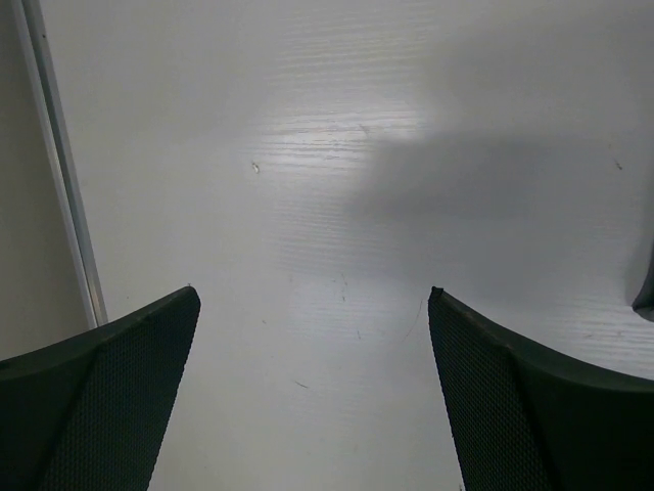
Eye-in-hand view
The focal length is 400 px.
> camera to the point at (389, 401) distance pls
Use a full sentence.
The point at (389, 401) lies at roughly 299 mm from the camera.
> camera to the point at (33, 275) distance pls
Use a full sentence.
The point at (33, 275) lies at roughly 345 mm from the camera.
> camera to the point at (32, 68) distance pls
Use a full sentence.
The point at (32, 68) lies at roughly 301 mm from the camera.
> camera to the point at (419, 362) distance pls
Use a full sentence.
The point at (419, 362) lies at roughly 282 mm from the camera.
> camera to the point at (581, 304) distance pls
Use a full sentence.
The point at (581, 304) lies at roughly 242 mm from the camera.
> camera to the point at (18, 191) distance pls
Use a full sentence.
The point at (18, 191) lies at roughly 324 mm from the camera.
